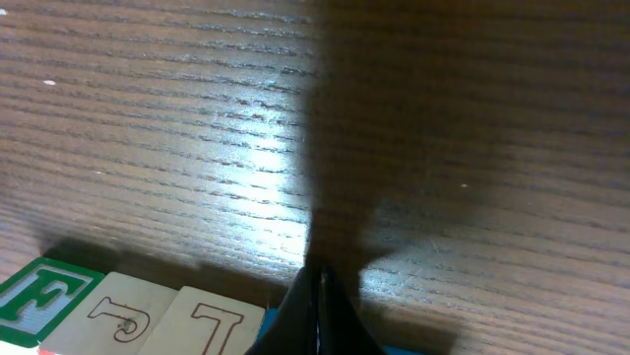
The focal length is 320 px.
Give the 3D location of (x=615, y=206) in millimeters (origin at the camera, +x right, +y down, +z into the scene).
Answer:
(66, 7, 69)

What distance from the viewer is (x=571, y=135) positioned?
0.209ft

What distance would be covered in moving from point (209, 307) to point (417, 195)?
0.077 metres

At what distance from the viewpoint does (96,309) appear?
0.342 feet

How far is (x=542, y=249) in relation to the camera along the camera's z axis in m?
0.077

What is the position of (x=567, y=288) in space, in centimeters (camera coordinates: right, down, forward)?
(6.6, 2.9, 8.1)

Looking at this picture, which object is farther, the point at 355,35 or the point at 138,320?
the point at 138,320

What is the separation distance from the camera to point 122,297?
11.0 centimetres

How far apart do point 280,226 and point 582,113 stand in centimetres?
7.3

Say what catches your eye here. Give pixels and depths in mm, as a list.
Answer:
- blocks (212, 325): 102 mm

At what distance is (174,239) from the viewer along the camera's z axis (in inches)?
4.07

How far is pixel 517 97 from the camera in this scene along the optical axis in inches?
2.46

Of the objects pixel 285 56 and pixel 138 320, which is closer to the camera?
pixel 285 56

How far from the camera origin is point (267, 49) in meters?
0.070

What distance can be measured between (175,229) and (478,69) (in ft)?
0.306

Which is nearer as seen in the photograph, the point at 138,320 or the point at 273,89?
the point at 273,89

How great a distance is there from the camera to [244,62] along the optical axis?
71mm

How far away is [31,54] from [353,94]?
0.083 metres
